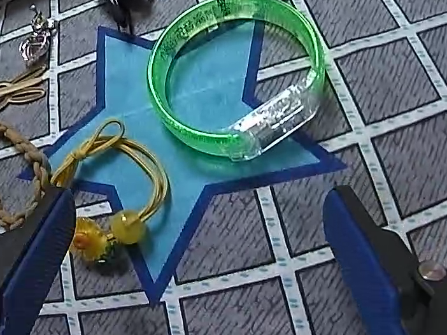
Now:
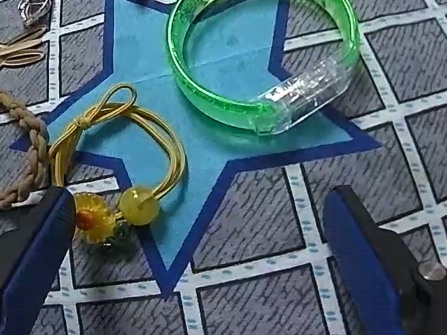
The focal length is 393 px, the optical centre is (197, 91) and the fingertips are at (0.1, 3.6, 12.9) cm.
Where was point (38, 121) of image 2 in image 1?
[40, 154]
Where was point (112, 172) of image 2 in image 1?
[106, 197]
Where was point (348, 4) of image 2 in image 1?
[316, 33]
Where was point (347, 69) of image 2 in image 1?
[314, 96]
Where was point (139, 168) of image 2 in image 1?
[129, 193]
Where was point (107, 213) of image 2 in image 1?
[100, 234]
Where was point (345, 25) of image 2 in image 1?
[312, 53]
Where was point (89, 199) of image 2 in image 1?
[84, 222]
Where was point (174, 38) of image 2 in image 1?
[154, 76]
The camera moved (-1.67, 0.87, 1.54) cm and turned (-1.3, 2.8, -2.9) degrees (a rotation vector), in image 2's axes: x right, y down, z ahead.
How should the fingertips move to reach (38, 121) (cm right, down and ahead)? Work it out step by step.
Match in image 1: (40, 154)
Lens distortion: too large to triangulate
Depth by eye ≈ 14.3 cm
Right of the camera ≈ -6.2 cm
Down from the camera ≈ 1.1 cm
From the fingertips = (right, down, depth) − fingertips = (-6.2, 1.1, 14.3) − (0.1, 3.6, 12.9) = (-6.3, -2.5, 1.4) cm
Would closing now pinch that exact spot? no
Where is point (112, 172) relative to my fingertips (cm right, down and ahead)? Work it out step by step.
Match in image 1: (106, 197)
Lens distortion: too large to triangulate
Depth by eye ≈ 14.1 cm
Right of the camera ≈ -3.2 cm
Down from the camera ≈ 3.0 cm
From the fingertips = (right, down, depth) − fingertips = (-3.2, 3.0, 14.1) − (0.1, 3.6, 12.9) = (-3.3, -0.6, 1.2) cm
Would closing now pinch that exact spot? maybe
